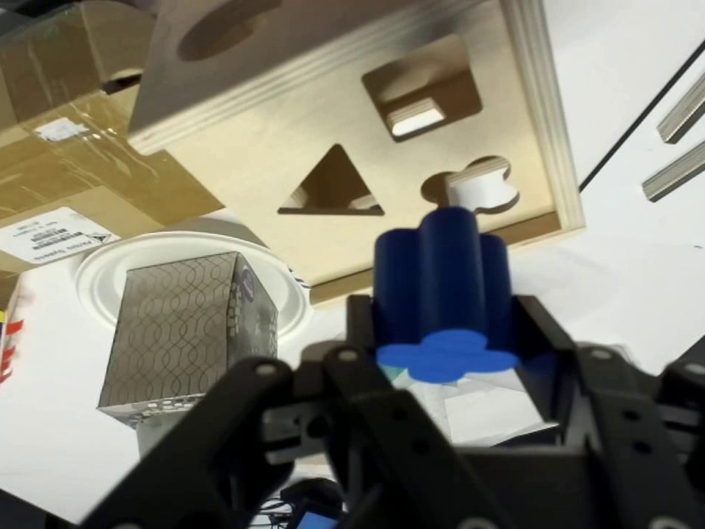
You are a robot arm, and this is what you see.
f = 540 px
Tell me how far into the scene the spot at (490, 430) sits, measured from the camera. About 86.4cm.
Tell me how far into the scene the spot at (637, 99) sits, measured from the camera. About 35.2cm.
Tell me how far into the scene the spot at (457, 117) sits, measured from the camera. About 19.9cm.
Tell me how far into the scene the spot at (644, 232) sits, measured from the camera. About 47.1cm.
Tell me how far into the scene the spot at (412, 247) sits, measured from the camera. About 16.0cm.
